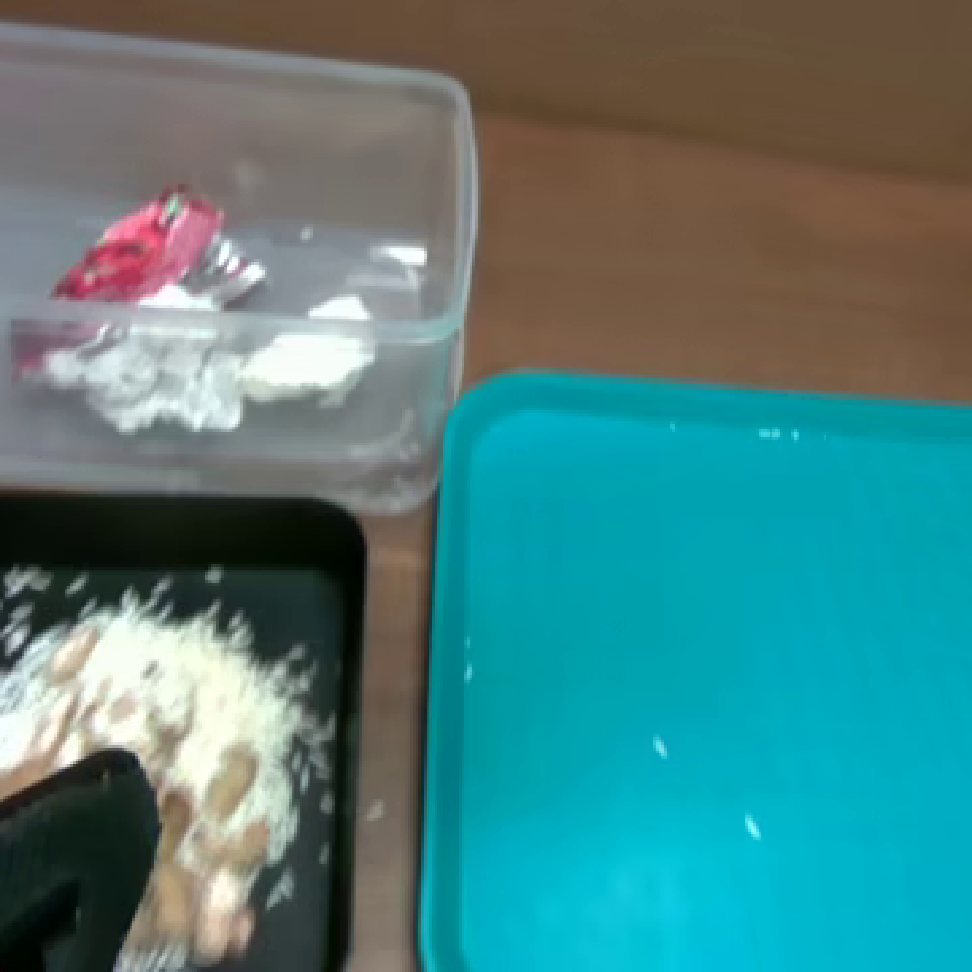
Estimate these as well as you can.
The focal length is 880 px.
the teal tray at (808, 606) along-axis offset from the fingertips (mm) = 268
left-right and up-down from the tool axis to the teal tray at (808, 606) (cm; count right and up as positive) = (+10.6, -15.3)
